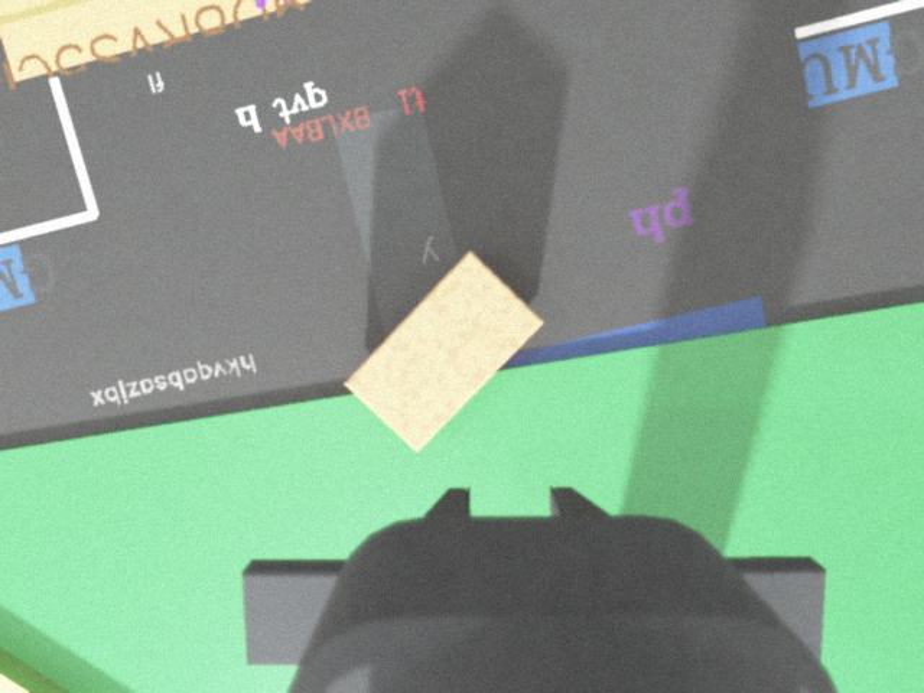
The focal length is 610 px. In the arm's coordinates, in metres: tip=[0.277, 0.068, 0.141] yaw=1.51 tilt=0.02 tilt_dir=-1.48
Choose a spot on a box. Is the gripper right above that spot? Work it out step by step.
Box: at (443, 351)
Spot straight below the gripper: (500, 427)
Error right in the picture ~ -0.020 m
Error up in the picture ~ 0.035 m
Picture right, in the arm's axes = (cos(yaw), sin(yaw)) = (cos(1.51), sin(1.51)) = (0.061, 0.998)
Picture up, in the arm's axes = (-sin(yaw), cos(yaw)) = (-0.998, 0.061)
Move = error right * picture right + error up * picture up = -0.020 * (0.061, 0.998) + 0.035 * (-0.998, 0.061) = (-0.036, -0.018) m
Target = tip + move = (0.277, 0.068) + (-0.036, -0.018) = (0.241, 0.050) m
Length of the move = sqrt((-0.036)**2 + (-0.018)**2) = 0.040 m
Lined up (within 0.02 m)? 0.040 >= 0.02, so no
